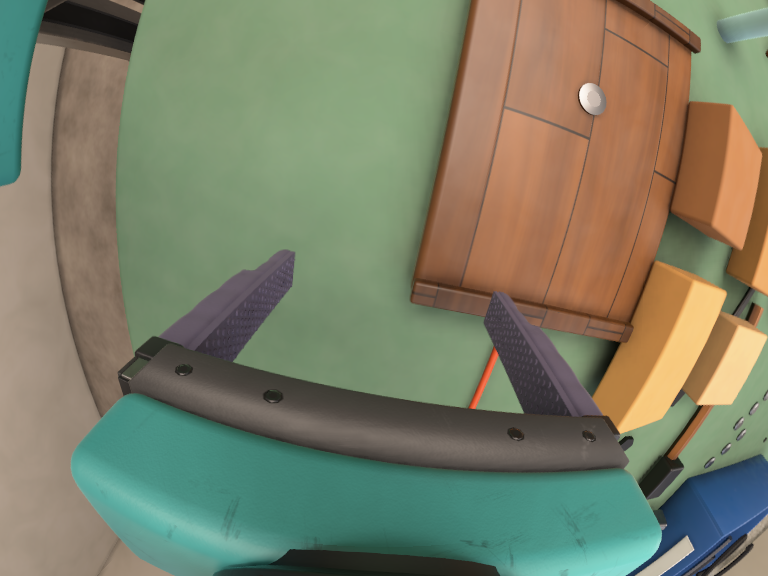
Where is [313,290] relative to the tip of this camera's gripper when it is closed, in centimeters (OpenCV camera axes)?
(-7.2, 0.2, 9.8)

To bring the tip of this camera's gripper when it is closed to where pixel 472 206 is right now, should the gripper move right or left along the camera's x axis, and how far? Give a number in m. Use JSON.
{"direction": "right", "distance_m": 0.064}

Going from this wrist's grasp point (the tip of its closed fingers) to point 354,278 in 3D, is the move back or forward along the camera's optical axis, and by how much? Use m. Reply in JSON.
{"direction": "forward", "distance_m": 0.091}

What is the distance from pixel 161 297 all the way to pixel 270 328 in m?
0.142

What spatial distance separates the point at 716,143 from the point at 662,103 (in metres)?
0.064

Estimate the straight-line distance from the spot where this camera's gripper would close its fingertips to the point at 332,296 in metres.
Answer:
0.113

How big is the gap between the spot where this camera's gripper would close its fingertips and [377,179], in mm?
108

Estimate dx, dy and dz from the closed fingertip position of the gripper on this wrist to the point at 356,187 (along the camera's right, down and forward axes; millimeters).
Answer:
(-29, -85, 61)

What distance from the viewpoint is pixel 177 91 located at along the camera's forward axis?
237 mm

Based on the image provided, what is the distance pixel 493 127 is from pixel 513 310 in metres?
0.143

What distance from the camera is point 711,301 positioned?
21.9cm

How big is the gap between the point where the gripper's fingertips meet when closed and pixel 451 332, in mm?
130

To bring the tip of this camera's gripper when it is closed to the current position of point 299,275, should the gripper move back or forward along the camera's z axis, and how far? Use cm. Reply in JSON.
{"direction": "forward", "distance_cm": 9.3}

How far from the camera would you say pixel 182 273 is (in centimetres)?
30.7

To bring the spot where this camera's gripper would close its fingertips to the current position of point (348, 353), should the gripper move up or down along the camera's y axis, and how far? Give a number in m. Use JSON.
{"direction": "down", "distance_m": 0.066}

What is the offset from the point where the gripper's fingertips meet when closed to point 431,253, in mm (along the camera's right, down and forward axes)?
(33, -28, 53)

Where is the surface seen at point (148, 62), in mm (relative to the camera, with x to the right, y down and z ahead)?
(-244, -234, 222)

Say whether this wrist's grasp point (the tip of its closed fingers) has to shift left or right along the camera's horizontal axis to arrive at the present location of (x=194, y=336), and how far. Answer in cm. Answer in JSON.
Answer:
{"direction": "left", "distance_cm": 6.9}

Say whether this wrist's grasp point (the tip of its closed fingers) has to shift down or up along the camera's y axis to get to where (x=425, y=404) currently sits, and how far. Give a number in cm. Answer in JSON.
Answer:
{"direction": "down", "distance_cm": 2.8}

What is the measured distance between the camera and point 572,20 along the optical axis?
0.178 m
